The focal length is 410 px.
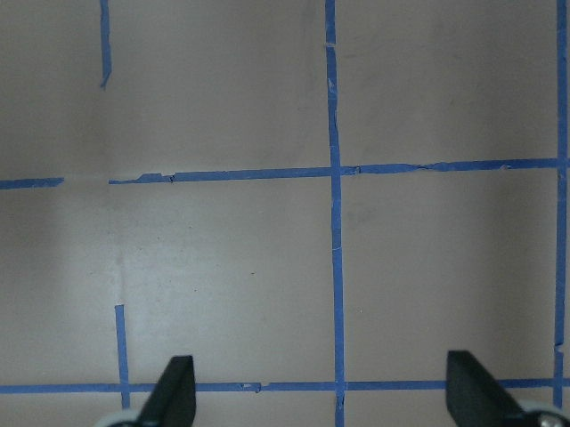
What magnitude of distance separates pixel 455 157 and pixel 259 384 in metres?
0.33

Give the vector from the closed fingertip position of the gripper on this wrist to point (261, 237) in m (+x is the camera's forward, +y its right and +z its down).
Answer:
(0.297, -0.040, -0.031)

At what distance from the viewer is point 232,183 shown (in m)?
0.46

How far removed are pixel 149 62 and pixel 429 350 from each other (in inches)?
17.35

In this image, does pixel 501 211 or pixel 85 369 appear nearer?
pixel 501 211

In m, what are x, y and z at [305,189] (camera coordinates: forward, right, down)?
(0.451, 0.020, -0.026)

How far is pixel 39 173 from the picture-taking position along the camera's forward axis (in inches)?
18.29

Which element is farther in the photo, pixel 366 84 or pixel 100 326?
pixel 100 326

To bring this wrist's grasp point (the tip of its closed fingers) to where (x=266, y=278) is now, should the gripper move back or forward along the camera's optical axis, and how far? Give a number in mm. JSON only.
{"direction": "forward", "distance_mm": 301}

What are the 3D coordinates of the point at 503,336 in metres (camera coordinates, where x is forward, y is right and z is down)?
(0.452, 0.237, 0.135)

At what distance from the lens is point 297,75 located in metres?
0.44

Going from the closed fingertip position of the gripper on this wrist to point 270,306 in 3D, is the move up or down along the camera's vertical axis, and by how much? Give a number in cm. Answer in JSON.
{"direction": "down", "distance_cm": 4.6}

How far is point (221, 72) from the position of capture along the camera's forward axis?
0.45m

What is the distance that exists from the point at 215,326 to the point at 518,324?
0.33 meters

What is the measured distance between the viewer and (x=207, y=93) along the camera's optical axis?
448mm

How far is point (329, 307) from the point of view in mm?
460

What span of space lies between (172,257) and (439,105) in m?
0.33

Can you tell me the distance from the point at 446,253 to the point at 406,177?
9.4 centimetres

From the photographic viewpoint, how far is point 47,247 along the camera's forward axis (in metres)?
0.47

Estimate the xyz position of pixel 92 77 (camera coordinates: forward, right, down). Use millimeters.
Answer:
(453, -213, -149)

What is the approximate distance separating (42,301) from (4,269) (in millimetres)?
57

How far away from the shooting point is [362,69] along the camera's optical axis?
0.44 m

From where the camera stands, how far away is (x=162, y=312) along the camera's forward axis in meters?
0.47

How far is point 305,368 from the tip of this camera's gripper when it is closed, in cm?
32.8
